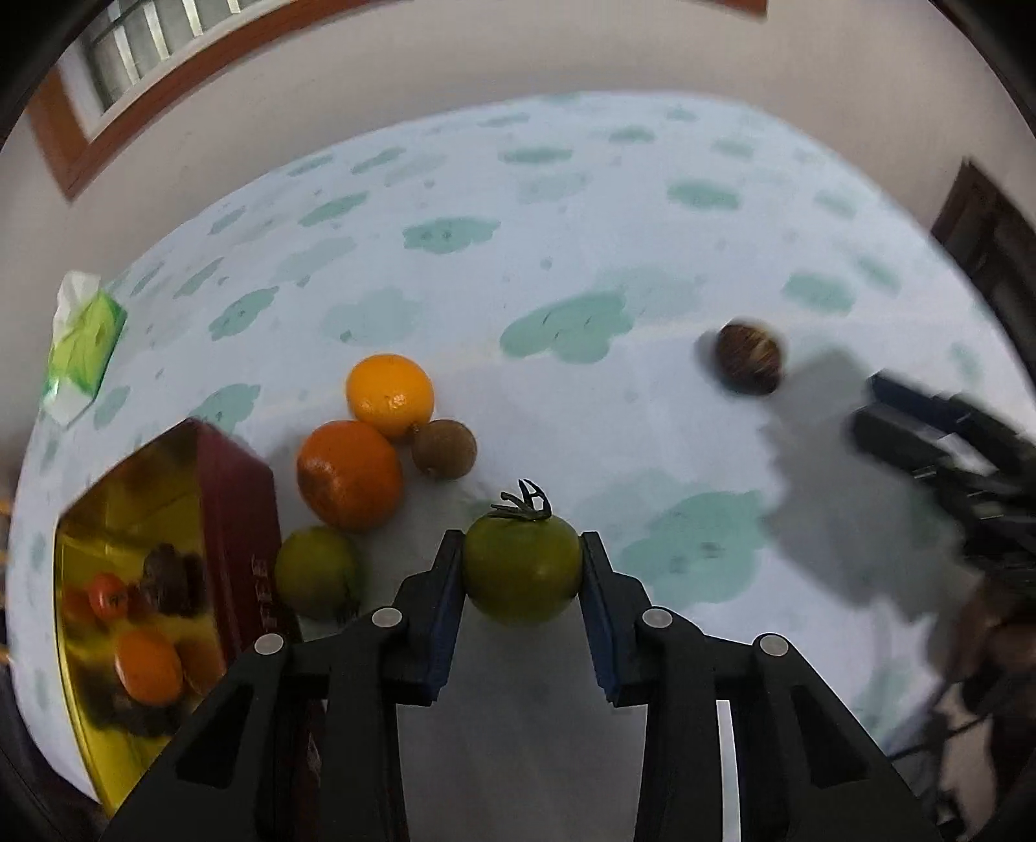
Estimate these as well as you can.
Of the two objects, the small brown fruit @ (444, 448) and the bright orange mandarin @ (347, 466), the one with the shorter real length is the small brown fruit.
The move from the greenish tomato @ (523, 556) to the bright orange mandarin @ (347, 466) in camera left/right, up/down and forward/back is 2.4 inches to the left, 0.8 inches up and 1.1 inches forward.
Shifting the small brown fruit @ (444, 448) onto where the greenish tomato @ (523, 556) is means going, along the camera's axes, 1.1 inches to the right, 1.1 inches down and 1.8 inches back.
